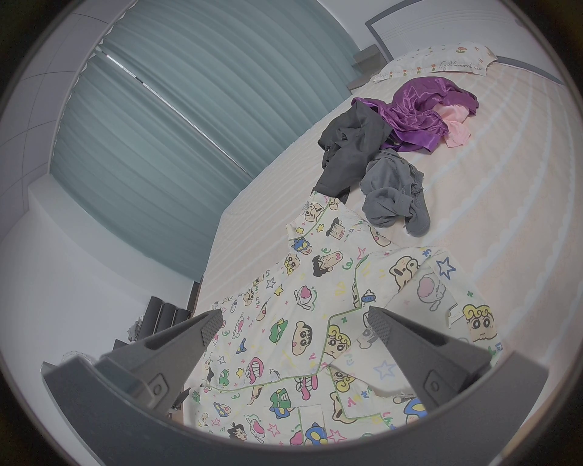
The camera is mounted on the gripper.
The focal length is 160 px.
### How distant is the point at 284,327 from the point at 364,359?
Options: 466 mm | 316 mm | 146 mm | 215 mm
146 mm

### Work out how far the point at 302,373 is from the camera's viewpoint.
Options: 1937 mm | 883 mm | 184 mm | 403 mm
184 mm

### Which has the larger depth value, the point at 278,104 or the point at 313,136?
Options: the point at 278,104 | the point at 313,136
the point at 278,104

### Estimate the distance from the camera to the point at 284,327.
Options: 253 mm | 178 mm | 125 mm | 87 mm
253 mm

